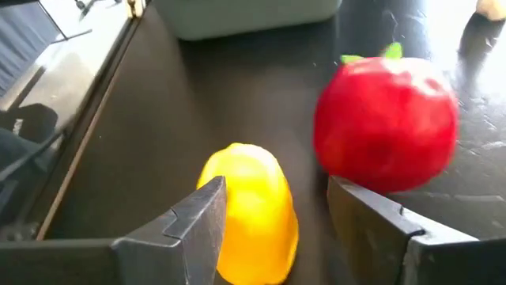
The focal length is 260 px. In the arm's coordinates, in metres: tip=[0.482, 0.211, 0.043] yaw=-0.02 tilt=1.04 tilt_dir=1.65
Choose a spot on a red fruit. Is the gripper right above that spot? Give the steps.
Red fruit: at (386, 125)
Spot straight below the gripper: (283, 191)
Error right in the picture: about 0.043 m
Error up in the picture: about 0.015 m
Picture right, in the arm's axes = (cos(yaw), sin(yaw)) = (cos(-0.02), sin(-0.02)) = (1.000, -0.020)
Picture up, in the arm's axes = (-sin(yaw), cos(yaw)) = (0.020, 1.000)
Move = error right * picture right + error up * picture up = 0.043 * (1.000, -0.020) + 0.015 * (0.020, 1.000) = (0.043, 0.014) m
New position = tip + move = (0.482, 0.211) + (0.043, 0.014) = (0.525, 0.225) m
Distance to move = sqrt(0.043^2 + 0.014^2) = 0.045 m
Lined up (within 0.02 m)? 0.045 >= 0.02, so no
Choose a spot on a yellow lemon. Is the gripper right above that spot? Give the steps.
Yellow lemon: at (251, 212)
Spot straight below the gripper: (283, 191)
Error right in the picture: about -0.014 m
Error up in the picture: about -0.010 m
Picture right, in the arm's axes = (cos(yaw), sin(yaw)) = (cos(-0.02), sin(-0.02)) = (1.000, -0.020)
Picture up, in the arm's axes = (-sin(yaw), cos(yaw)) = (0.020, 1.000)
Move = error right * picture right + error up * picture up = -0.014 * (1.000, -0.020) + (-0.010) * (0.020, 1.000) = (-0.014, -0.010) m
New position = tip + move = (0.482, 0.211) + (-0.014, -0.010) = (0.468, 0.201) m
Distance to move = sqrt((-0.014)^2 + (-0.010)^2) = 0.017 m
Lined up (within 0.02 m)? 0.017 < 0.02, so yes
